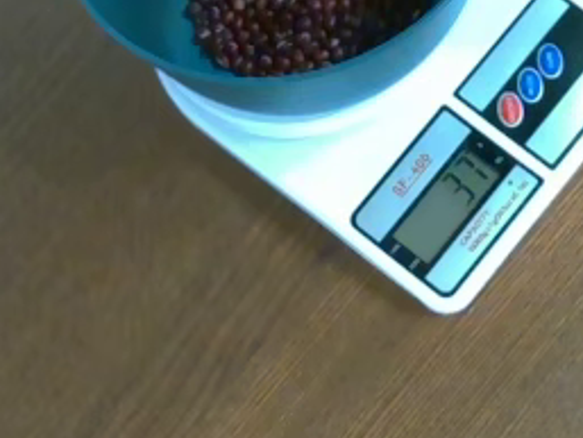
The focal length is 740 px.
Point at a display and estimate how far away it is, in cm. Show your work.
Position in the image: (454, 196)
Endpoints: (409, 251), (482, 161)
Size in pixels = √((482 - 409)² + (251 - 161)²) = 116 px
True size ≈ 5.1 cm
Depth = focal length · true size / size in pixels = 740 · 5.1 / 116 = 32.5 cm
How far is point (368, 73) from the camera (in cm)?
26.4
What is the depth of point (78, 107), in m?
0.373
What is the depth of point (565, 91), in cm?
32.5
